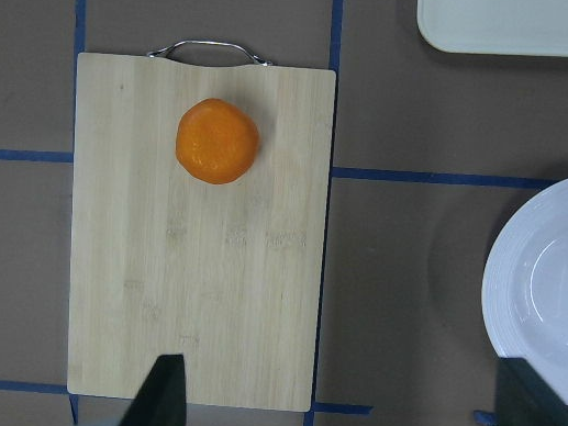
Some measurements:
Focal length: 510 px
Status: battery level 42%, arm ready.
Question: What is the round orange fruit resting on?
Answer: A wooden cutting board

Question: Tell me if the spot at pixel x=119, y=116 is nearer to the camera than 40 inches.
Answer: Yes

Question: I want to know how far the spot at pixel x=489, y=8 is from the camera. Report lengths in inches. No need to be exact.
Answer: 18 inches

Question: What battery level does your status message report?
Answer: The status message reports a battery level of 42%.

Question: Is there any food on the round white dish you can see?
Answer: No, the round white dish is empty.

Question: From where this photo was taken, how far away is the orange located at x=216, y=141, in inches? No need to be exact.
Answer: 17 inches

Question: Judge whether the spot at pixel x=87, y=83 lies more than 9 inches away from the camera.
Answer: Yes

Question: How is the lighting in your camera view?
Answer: The lighting is somewhat dim, but objects are still clearly visible.

